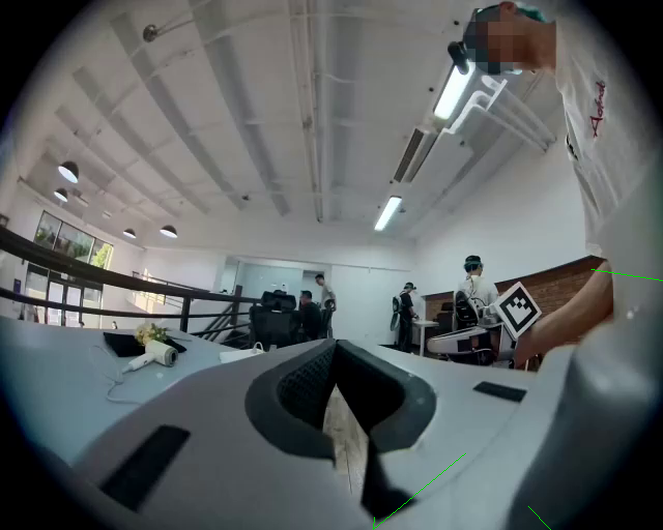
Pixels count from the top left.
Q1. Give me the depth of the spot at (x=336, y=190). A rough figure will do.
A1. About 338 centimeters.

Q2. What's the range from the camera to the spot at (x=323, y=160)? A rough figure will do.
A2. About 242 centimeters.

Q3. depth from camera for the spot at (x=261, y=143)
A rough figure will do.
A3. About 233 centimeters.

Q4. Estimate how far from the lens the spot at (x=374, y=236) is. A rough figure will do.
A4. About 453 centimeters.

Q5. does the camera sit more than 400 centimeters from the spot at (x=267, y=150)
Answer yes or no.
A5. No.

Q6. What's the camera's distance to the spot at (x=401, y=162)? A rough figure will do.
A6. About 176 centimeters.

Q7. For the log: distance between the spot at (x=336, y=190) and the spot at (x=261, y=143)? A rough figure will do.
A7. About 184 centimeters.

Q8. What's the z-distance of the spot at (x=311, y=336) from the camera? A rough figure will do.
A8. About 235 centimeters.

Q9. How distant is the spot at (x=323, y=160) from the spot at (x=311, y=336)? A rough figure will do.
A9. About 296 centimeters.

